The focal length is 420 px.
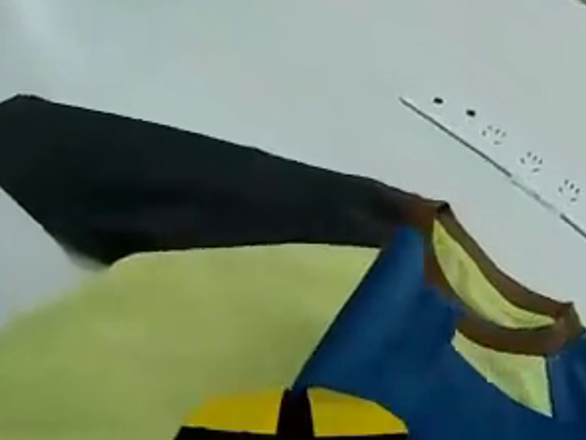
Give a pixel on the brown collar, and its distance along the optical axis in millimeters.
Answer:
(503, 308), 241 millimeters

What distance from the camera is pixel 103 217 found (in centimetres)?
27.8

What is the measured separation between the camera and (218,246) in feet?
0.872

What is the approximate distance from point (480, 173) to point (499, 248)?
0.238 ft

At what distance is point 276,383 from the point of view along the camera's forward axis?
21.3 cm

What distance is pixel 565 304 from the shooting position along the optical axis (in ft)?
0.791

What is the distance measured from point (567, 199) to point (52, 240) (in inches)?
16.13

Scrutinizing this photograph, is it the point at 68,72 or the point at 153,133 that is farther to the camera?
the point at 68,72

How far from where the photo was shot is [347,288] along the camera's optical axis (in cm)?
25.1

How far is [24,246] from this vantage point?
0.859 feet

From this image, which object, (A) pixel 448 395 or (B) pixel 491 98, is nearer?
(A) pixel 448 395

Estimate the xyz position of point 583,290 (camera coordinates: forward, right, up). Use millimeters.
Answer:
(252, 213, -55)

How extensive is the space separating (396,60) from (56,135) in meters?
0.347

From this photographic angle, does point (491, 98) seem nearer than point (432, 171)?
No

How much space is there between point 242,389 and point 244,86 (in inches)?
10.69

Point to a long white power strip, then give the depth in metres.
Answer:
(533,191), 0.306 metres

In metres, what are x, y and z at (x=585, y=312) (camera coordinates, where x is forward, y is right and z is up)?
(0.241, 0.208, -0.069)

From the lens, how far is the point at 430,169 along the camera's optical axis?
1.039ft

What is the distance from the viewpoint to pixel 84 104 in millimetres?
359
